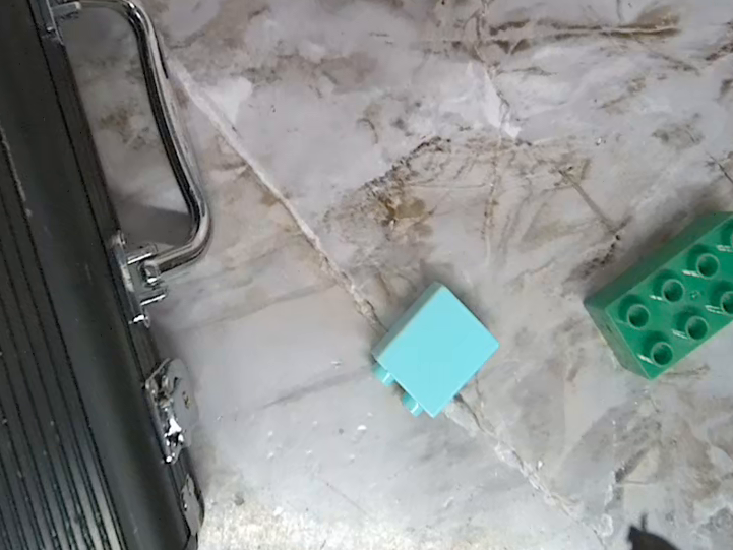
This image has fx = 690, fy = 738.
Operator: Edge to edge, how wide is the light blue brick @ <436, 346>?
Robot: 3.9 centimetres
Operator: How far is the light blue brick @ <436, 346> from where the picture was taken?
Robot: 26.7 centimetres
